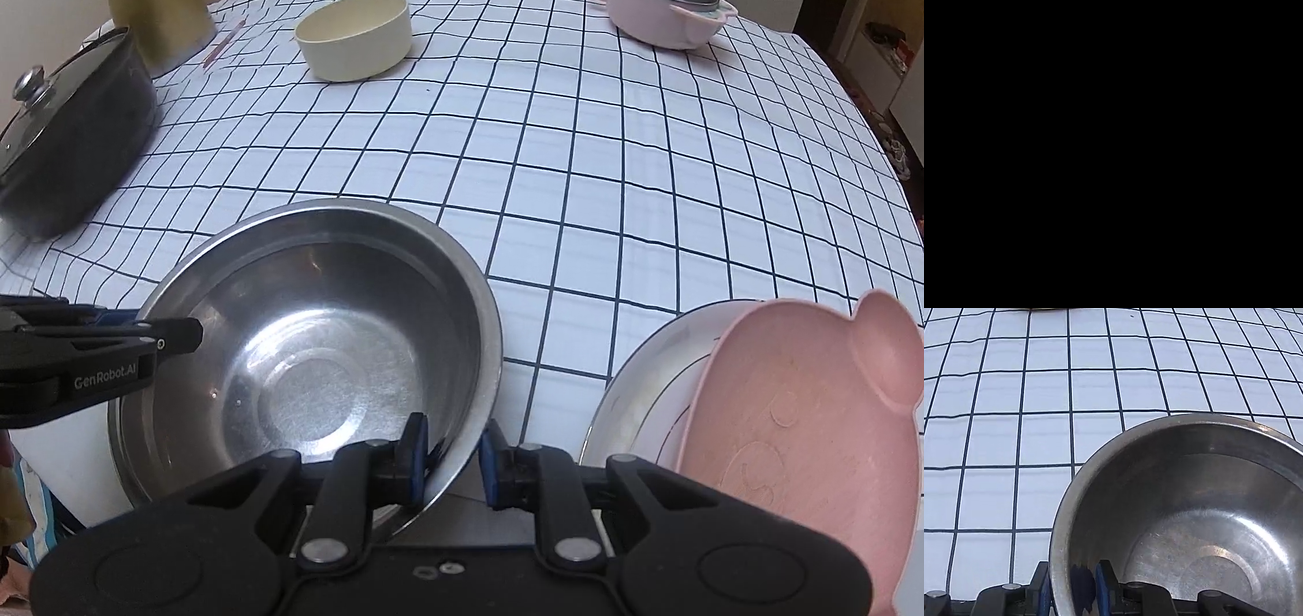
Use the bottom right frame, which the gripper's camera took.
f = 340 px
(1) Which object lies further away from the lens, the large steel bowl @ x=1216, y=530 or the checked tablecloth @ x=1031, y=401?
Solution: checked tablecloth
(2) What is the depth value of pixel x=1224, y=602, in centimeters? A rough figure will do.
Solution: 9
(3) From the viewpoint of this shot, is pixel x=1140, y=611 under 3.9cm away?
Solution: no
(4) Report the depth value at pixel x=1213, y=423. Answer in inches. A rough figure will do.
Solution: 7
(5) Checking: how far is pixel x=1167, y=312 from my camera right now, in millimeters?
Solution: 338
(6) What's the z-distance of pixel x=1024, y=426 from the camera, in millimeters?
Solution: 242
